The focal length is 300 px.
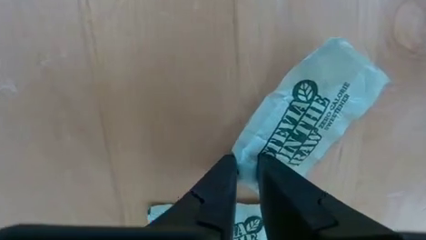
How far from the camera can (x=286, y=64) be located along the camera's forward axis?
94 mm

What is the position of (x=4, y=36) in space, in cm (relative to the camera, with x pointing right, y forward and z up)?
(-6.0, 8.3, 2.4)

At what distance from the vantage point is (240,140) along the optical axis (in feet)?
0.33

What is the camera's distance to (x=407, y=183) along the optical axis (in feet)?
0.38

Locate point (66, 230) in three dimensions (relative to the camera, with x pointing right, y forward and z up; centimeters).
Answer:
(-1.8, 3.6, -1.4)

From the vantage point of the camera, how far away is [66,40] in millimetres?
85

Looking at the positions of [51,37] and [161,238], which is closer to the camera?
[161,238]

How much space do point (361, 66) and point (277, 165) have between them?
0.04m

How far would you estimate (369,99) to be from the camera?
93 mm

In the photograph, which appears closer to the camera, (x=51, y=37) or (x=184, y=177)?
(x=51, y=37)

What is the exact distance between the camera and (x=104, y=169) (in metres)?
0.10

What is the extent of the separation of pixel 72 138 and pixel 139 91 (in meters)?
0.03

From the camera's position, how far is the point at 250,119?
97 millimetres

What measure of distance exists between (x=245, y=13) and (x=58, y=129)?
0.07m

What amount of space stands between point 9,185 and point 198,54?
0.256 feet

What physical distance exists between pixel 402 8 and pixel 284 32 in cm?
3.8

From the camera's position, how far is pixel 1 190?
0.10m

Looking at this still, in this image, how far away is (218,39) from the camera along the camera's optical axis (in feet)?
0.29

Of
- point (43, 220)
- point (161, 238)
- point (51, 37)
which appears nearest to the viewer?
point (161, 238)

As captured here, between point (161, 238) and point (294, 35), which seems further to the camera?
point (294, 35)

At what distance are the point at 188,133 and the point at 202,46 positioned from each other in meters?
0.03

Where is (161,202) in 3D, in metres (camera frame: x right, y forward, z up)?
(-0.019, 0.107, -0.030)

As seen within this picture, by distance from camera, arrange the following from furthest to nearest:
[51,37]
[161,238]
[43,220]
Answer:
1. [43,220]
2. [51,37]
3. [161,238]
